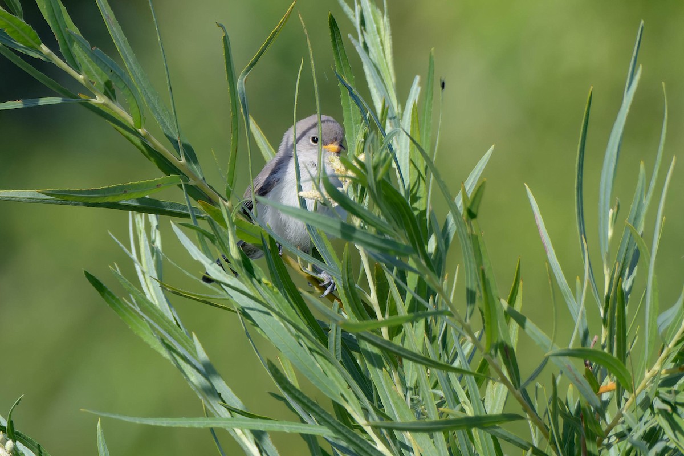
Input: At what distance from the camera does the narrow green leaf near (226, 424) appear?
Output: Approximately 40.6 cm.
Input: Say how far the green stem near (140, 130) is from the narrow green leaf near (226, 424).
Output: Approximately 13.3 cm.
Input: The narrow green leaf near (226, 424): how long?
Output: Approximately 10.6 cm.
